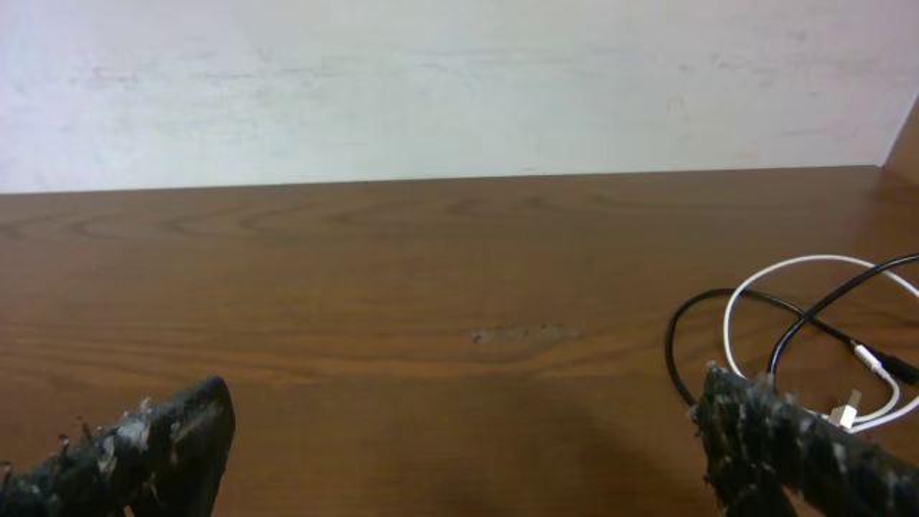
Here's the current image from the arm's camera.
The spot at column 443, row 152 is 35 mm above the table.
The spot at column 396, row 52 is 155 mm above the table.
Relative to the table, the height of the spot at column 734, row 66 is 127 mm.
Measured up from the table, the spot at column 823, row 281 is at 0 mm.
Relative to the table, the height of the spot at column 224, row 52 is 163 mm.
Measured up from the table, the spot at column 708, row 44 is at 151 mm.
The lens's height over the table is 245 mm.
